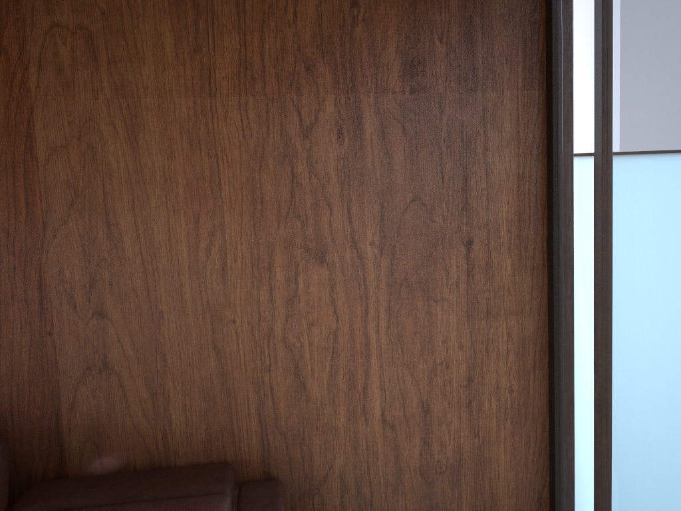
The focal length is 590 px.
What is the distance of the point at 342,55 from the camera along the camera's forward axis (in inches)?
75.9

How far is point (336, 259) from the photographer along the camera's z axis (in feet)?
6.52

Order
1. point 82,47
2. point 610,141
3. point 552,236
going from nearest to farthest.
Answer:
1. point 610,141
2. point 82,47
3. point 552,236

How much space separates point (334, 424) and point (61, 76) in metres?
1.43

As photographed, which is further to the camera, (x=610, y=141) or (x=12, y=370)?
(x=12, y=370)

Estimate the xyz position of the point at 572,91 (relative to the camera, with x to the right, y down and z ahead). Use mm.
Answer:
(712, -536, 1890)

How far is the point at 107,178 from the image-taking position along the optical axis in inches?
73.4

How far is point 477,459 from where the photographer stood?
6.98 ft

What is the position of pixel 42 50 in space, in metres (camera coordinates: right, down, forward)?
(-0.94, -0.64, 1.80)

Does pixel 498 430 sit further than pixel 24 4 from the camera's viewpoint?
Yes

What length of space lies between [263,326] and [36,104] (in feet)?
3.24

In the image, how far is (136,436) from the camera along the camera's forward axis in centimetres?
196

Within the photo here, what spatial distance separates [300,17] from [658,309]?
137 centimetres

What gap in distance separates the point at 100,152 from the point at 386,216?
94 centimetres

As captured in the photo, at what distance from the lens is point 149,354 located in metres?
1.94

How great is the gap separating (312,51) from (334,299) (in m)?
0.82

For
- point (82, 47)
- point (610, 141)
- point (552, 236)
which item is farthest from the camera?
point (552, 236)

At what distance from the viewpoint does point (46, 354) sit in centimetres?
189

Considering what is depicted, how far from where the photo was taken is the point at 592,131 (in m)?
1.78

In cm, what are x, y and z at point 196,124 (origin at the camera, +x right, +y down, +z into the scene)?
(-49, -43, 189)

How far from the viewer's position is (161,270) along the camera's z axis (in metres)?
1.92

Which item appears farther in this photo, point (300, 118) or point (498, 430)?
point (498, 430)

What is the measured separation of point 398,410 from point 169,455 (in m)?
0.79
